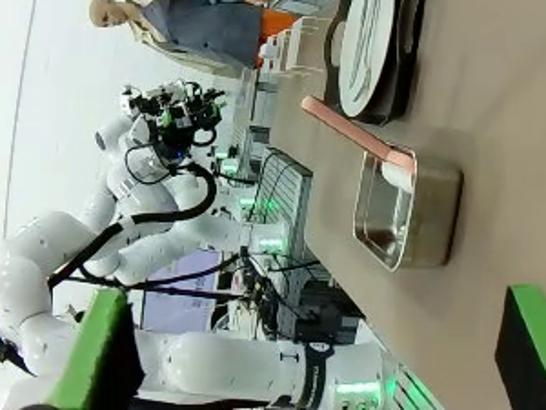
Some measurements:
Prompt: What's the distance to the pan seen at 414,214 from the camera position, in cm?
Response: 62.3

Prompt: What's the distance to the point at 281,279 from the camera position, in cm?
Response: 236.4

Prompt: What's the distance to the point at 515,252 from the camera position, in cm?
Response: 53.0

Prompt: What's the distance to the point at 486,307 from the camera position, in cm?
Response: 56.9

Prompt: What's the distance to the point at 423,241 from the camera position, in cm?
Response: 63.6

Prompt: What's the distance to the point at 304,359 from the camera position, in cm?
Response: 114.8

